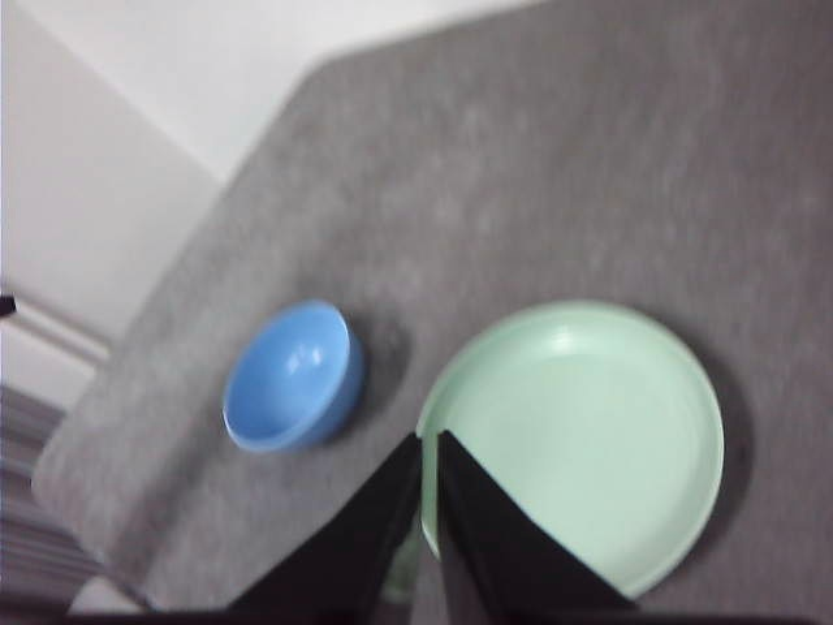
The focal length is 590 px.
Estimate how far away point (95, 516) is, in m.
0.622
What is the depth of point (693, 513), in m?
0.320
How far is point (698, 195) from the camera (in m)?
0.433
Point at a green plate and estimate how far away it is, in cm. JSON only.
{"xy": [579, 402], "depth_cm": 39.3}
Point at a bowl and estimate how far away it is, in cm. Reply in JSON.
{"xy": [293, 387], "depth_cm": 55.0}
